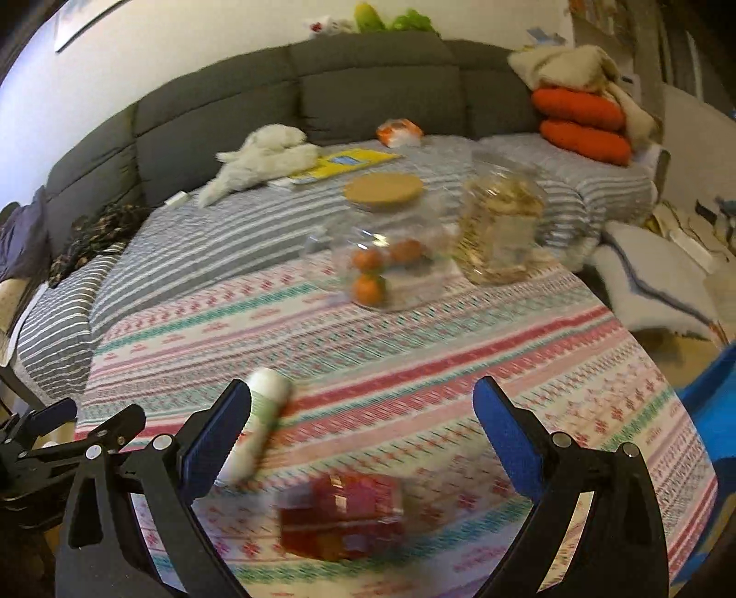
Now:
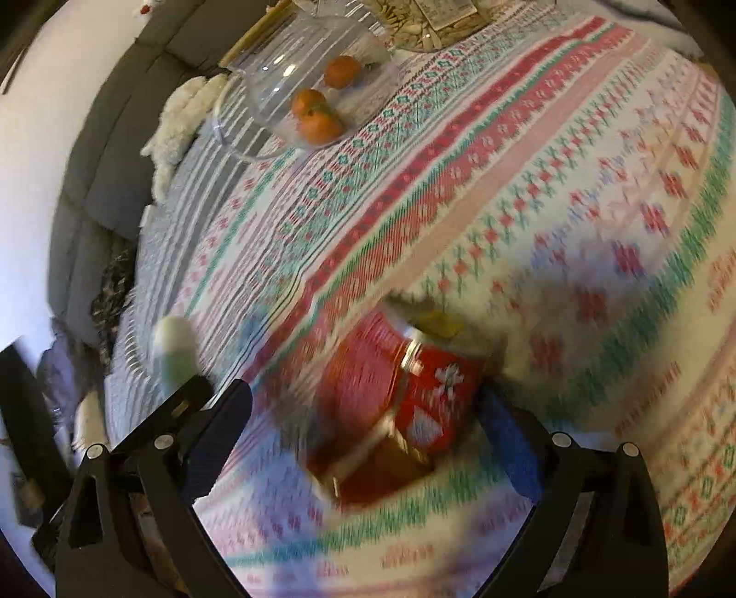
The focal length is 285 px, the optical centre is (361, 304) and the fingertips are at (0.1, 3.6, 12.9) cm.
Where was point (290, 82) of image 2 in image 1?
[372, 246]
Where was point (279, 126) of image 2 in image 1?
[340, 261]
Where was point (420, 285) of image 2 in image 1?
[377, 448]
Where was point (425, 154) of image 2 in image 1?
[423, 369]
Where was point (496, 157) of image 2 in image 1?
[463, 397]
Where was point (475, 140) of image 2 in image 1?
[457, 379]
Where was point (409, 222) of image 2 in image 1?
[389, 407]
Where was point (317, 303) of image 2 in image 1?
[302, 417]
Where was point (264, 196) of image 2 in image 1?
[293, 301]
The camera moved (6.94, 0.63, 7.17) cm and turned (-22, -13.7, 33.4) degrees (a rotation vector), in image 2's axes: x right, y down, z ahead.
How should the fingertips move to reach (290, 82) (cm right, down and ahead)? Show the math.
In image 1: (372, 246)
Lens distortion: too large to triangulate
Depth ≈ 16.7 cm
Right of the camera ≈ -5.6 cm
Down from the camera ≈ -17.5 cm
From the fingertips = (right, down, depth) - fingertips = (-5.6, -17.5, 16.7) - (0.1, 3.6, 12.9) = (-5.7, -21.1, 3.8) cm
Between the fingers? no
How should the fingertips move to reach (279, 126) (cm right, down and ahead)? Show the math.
In image 1: (340, 261)
Lens distortion: too large to triangulate
Depth ≈ 23.5 cm
Right of the camera ≈ -8.2 cm
Down from the camera ≈ -17.8 cm
From the fingertips = (right, down, depth) - fingertips = (-8.2, -17.8, 23.5) - (0.1, 3.6, 12.9) = (-8.3, -21.4, 10.6) cm
Between the fingers? no
